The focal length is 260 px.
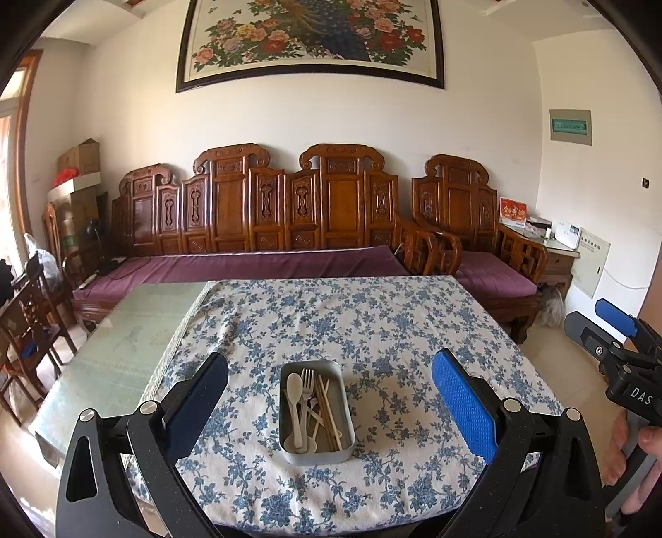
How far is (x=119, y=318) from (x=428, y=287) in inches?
45.08

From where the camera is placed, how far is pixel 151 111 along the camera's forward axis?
1.162 m

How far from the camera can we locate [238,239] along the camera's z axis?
1511mm

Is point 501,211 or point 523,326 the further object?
point 501,211

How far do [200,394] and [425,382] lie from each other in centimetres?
53.4

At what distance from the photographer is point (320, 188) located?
146.9 cm

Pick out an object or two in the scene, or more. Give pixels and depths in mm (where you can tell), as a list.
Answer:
- blue floral tablecloth (372,331): 678 mm
- grey metal tin (344,418)
- white spoon (295,393): 454 mm
- glass-topped table (124,339)

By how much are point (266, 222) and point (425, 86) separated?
4.644 feet

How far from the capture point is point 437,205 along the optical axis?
152.5 cm

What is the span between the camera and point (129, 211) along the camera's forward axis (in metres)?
1.396

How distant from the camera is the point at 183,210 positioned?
144.2 cm

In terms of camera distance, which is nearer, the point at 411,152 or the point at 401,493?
the point at 401,493

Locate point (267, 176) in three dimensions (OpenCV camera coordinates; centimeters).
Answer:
(-38.4, -64.1, 143.2)

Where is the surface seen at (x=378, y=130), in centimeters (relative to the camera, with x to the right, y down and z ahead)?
(30.1, -95.1, 138.5)

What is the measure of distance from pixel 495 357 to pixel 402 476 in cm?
42.2

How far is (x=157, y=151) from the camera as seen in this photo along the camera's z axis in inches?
51.51

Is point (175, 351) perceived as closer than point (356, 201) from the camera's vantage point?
Yes

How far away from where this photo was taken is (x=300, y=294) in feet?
2.769
